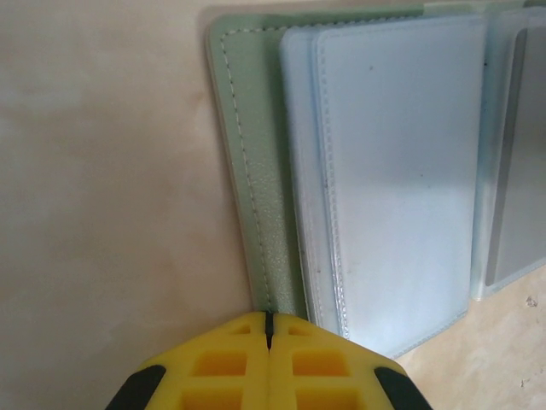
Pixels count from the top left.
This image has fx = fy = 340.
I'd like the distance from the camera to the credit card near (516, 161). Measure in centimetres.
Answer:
~10.9 cm
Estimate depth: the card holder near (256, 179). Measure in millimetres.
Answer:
~78 mm
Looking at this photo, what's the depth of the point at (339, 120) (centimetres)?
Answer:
~7.6 cm
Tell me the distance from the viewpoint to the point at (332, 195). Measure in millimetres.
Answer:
~80 mm
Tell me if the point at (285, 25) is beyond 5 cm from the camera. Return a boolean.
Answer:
True
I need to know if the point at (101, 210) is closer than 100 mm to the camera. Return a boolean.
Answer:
True
